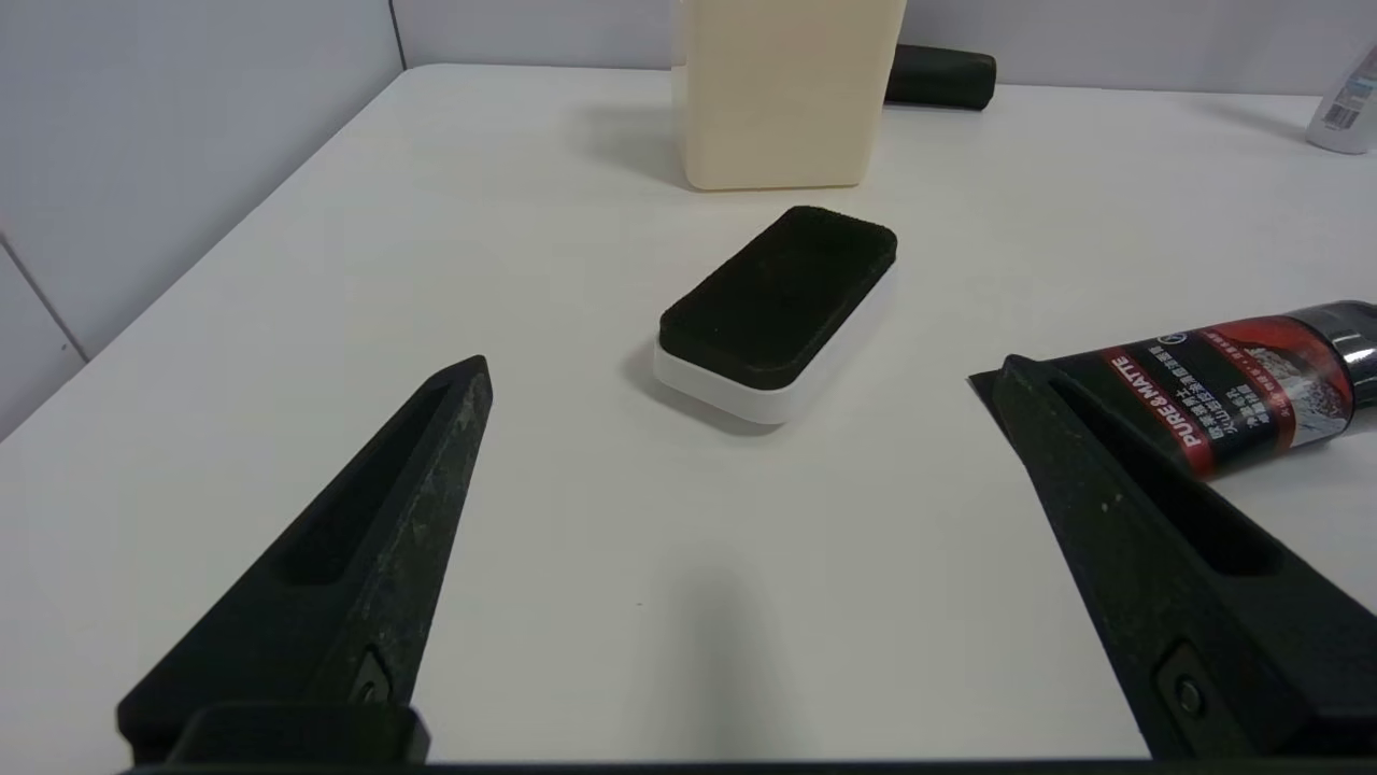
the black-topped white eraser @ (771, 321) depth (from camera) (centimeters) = 25.8
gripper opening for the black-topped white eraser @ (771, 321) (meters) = 0.062
